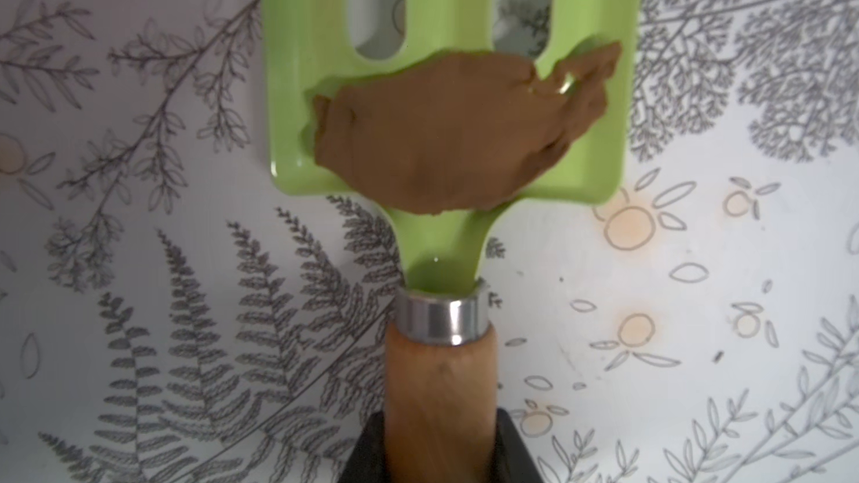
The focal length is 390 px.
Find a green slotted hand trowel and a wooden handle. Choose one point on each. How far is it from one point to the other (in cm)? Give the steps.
Green slotted hand trowel: at (313, 59), depth ≈ 7.7 cm
Wooden handle: at (440, 392), depth ≈ 7.1 cm
Offset across the image ≈ 6.4 cm
Depth offset = 7.7 - 7.1 = 0.6 cm
Total distance = √(offset across the image² + depth offset²) = √(6.4² + 0.6²) = 6.4 cm
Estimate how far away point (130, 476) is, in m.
0.108
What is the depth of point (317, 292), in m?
0.097
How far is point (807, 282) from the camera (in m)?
0.093
